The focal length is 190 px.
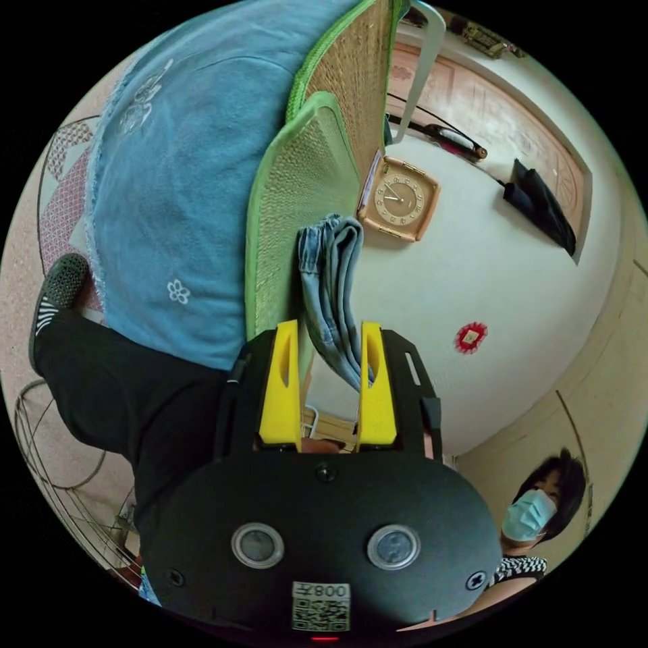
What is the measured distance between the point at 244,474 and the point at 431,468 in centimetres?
5.9

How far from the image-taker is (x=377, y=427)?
0.066 meters

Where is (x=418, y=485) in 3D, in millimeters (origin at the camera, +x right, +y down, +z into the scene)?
(27, 46, 42)

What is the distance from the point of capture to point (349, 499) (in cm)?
4.1

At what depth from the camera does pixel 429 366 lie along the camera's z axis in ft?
4.830

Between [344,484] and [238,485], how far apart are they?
0.032 meters

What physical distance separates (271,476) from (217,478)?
0.018m

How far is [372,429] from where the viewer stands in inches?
2.57

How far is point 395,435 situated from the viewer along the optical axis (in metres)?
0.063

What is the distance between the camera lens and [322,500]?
40 mm

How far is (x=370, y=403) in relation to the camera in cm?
7.4

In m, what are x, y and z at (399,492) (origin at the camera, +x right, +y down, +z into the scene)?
(0.021, 0.047, 0.041)

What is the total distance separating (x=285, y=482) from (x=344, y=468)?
18 mm

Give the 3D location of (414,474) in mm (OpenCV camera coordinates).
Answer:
(27, 44, 45)

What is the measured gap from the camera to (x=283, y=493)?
42 mm

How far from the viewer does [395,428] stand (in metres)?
0.065
